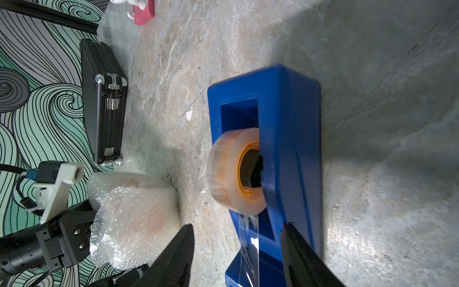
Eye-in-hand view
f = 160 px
Q1. From the camera's view, to sweep the mug away from the gripper, do you sweep to the right?
A1. no

Q2. With +z pointing forward from the camera, does the mug have the lesser z coordinate compared with the tape roll?
A2. no

Q3. Does moving the mug a short way to the right in the image take it farther from the tape roll?
A3. no

Q4. Which side of the image has the bubble wrap at [129, 196] in it, left or right?
A4. left

Q5. After exchanging the positions of the tape roll and the mug, would the camera see the mug as the more distant of the two?
A5. no

